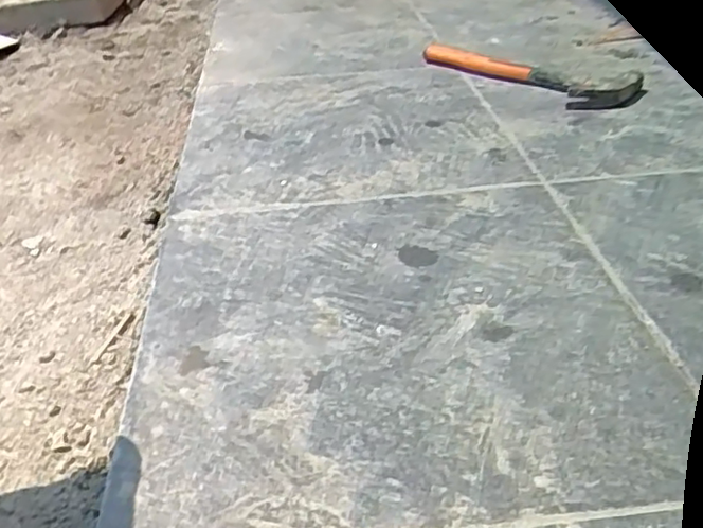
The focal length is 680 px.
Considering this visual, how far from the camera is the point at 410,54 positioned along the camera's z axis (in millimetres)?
1112

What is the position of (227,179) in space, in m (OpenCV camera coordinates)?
(-0.143, -0.096, 0.782)

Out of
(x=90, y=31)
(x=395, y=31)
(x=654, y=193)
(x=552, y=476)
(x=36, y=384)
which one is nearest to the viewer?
(x=552, y=476)

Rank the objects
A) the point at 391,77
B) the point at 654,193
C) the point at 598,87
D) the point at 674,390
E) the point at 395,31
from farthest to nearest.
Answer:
the point at 395,31 → the point at 391,77 → the point at 598,87 → the point at 654,193 → the point at 674,390

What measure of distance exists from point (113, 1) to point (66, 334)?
135.2 centimetres

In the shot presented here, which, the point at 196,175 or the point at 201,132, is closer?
the point at 196,175

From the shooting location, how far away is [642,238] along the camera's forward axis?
64.5cm

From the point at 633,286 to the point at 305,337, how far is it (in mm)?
284

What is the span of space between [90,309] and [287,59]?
62.2 centimetres

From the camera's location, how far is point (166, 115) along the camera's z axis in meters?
1.074

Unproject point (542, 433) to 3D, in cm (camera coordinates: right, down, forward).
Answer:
(12.7, 11.2, 45.2)

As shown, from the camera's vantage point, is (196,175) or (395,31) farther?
(395,31)

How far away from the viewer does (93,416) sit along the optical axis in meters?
0.526

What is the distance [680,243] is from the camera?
24.94 inches

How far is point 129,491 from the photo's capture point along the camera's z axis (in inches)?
16.78

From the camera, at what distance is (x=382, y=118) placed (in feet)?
2.957

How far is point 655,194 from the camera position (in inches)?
28.15

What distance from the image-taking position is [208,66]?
1154mm

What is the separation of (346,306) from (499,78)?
572 millimetres

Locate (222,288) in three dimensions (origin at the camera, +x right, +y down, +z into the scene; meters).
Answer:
(-0.113, 0.022, 0.600)

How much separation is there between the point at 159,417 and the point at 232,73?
0.796 m

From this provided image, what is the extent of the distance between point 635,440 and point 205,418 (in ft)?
0.946
